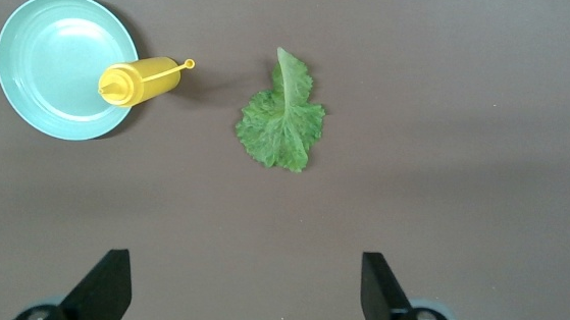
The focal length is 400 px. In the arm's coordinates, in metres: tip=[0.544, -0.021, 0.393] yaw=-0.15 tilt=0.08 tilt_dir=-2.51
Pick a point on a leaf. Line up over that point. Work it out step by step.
Leaf: pixel (278, 128)
Spot straight below the gripper: (281, 112)
Offset right in the image ≈ -0.004 m
Offset up in the image ≈ -0.022 m
Image right, in the arm's axes = (cos(yaw), sin(yaw)) = (cos(-0.15), sin(-0.15)) = (0.989, -0.149)
Image up, in the arm's axes = (-sin(yaw), cos(yaw)) = (0.149, 0.989)
Move = offset right · image right + offset up · image up = -0.004 · (0.989, -0.149) + (-0.022) · (0.149, 0.989) = (-0.007, -0.021) m
Goal = tip + move = (0.544, -0.021) + (-0.007, -0.021) = (0.537, -0.042) m
Length of the move = √((-0.007)² + (-0.021)²) = 0.022 m
Lined up already (within 0.02 m)? 0.022 ≥ 0.02, so no
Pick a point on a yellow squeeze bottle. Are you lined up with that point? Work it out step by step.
Yellow squeeze bottle: pixel (132, 83)
Spot straight below the gripper: (281, 112)
Offset right in the image ≈ -0.148 m
Offset up in the image ≈ 0.055 m
Image right, in the arm's axes = (cos(yaw), sin(yaw)) = (cos(-0.15), sin(-0.15)) = (0.989, -0.149)
Image up, in the arm's axes = (-sin(yaw), cos(yaw)) = (0.149, 0.989)
Move = offset right · image right + offset up · image up = -0.148 · (0.989, -0.149) + 0.055 · (0.149, 0.989) = (-0.138, 0.076) m
Goal = tip + move = (0.544, -0.021) + (-0.138, 0.076) = (0.406, 0.055) m
Length of the move = √((-0.138)² + 0.076²) = 0.158 m
Lined up (within 0.02 m)? 0.158 ≥ 0.02, so no
